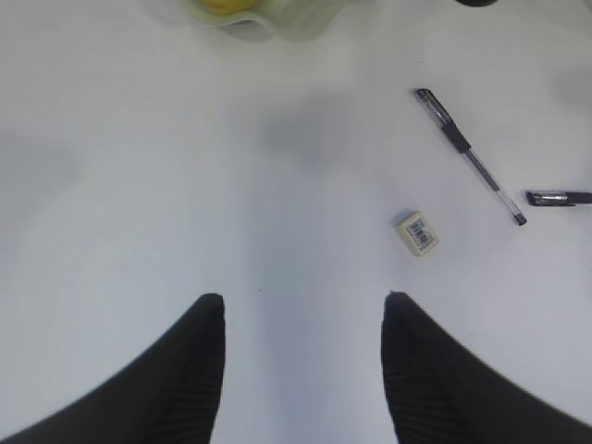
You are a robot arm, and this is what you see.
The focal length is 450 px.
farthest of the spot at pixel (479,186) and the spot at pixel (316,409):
the spot at pixel (479,186)
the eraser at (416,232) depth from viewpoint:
37.1 cm
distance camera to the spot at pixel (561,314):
40.5 cm
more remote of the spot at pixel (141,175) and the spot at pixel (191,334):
the spot at pixel (141,175)
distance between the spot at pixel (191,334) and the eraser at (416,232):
30.2 cm
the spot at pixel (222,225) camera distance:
34.8 cm
